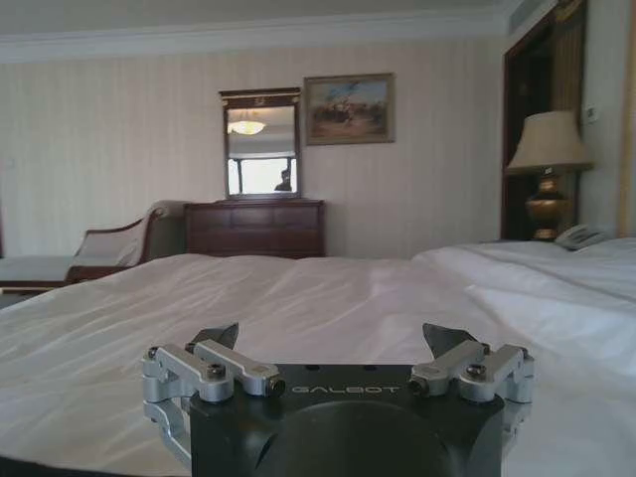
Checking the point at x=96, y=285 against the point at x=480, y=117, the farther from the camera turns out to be the point at x=480, y=117.
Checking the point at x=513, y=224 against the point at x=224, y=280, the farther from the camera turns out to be the point at x=513, y=224.
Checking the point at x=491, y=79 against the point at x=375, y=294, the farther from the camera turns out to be the point at x=491, y=79.
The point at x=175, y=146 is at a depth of three hundred sixty-seven centimetres.
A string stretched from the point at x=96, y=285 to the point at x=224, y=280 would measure thirty-five centimetres.
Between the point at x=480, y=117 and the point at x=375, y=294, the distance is three hundred nine centimetres.
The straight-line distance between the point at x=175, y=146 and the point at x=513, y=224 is three hundred fourteen centimetres.
